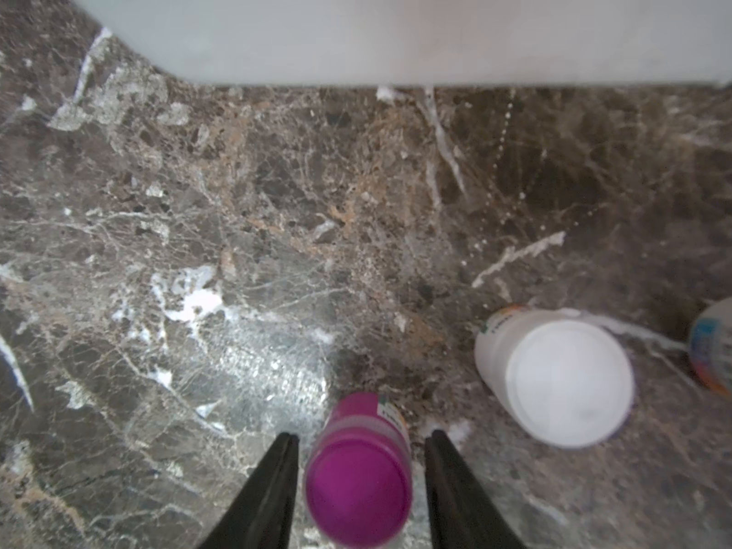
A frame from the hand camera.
How big is the gap between the gripper tips and the nearby white can in m?
0.061 m

